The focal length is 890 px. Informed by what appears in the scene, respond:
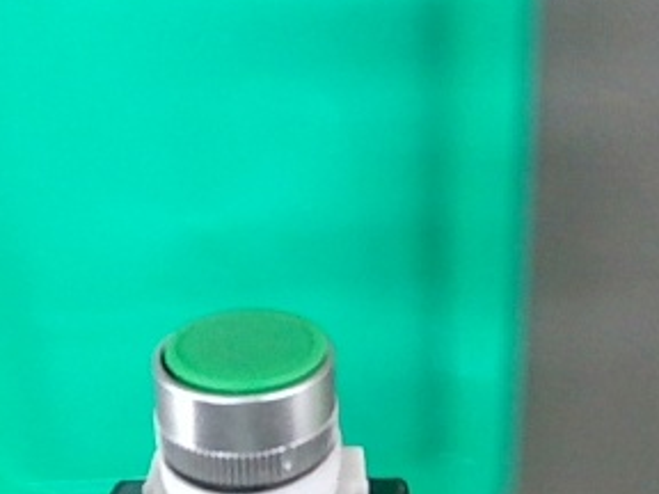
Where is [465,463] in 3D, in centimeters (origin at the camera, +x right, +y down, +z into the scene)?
(6.6, 10.4, 43.1)

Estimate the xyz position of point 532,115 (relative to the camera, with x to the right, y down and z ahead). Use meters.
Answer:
(0.085, -0.055, 0.372)

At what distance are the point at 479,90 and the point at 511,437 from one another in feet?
0.567

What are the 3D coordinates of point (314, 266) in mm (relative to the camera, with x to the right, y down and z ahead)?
(-7, 9, 398)

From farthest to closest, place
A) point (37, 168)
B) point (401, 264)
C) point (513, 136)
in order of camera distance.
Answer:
point (401, 264), point (37, 168), point (513, 136)

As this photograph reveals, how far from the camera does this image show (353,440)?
1.444ft

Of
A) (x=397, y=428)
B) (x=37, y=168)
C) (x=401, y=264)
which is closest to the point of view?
(x=37, y=168)

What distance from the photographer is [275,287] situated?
0.401 metres

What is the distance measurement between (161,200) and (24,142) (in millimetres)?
61

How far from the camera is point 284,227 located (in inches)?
15.31

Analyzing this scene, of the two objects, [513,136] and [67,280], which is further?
[67,280]

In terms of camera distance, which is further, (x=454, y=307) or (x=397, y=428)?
(x=397, y=428)

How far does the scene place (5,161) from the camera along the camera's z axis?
370mm

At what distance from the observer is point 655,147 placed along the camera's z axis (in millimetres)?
381

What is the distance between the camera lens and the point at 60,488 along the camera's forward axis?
444 millimetres

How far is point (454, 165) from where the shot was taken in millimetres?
376

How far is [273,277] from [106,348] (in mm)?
86

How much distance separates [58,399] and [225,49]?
0.188m

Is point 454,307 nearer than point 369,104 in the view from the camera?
No

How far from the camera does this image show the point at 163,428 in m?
0.132

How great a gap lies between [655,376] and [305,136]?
209mm

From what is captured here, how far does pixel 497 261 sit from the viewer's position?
1.225 ft

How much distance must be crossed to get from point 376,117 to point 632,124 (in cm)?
10.9
